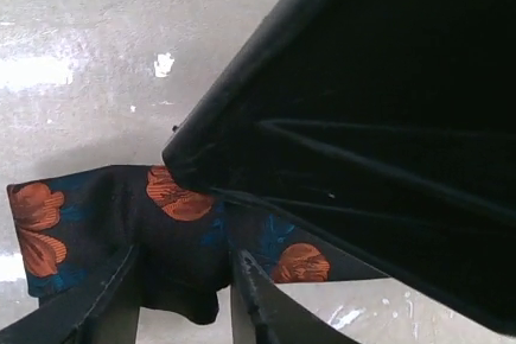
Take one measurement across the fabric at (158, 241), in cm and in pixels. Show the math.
Physical size ≈ 13.9 cm
Edge pixels: (15, 221), (380, 273)
Size in pixels = √((380 − 15)² + (273 − 221)²) = 369 px
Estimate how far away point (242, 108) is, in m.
0.08
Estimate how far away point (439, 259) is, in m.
0.07
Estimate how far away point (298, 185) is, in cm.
8.9
